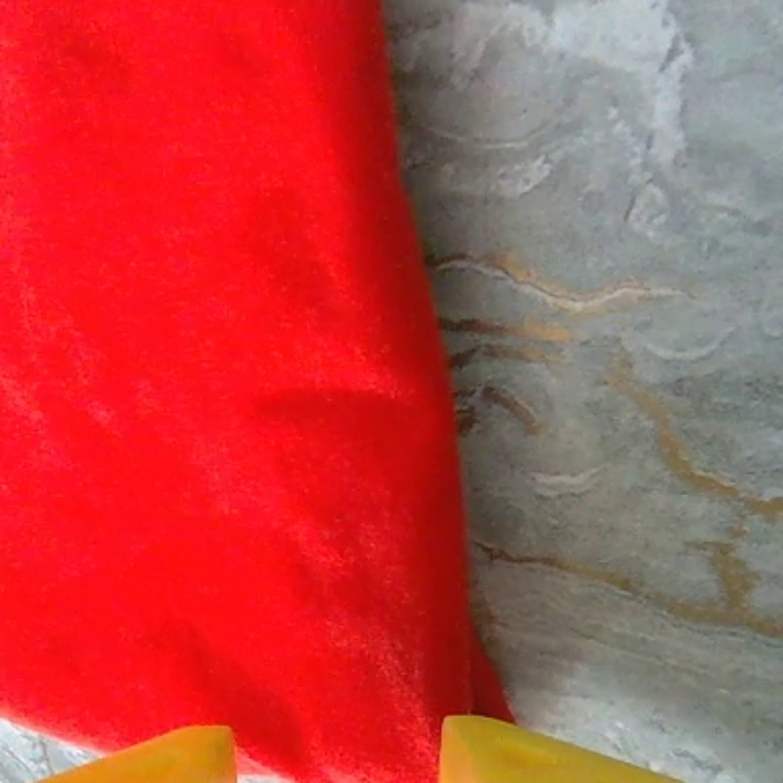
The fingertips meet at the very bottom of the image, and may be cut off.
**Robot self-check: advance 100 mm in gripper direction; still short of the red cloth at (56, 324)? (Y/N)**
N

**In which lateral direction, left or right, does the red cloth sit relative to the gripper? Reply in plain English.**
Going by the photo, left.

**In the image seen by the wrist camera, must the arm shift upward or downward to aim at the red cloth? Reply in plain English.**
Needs to go up.

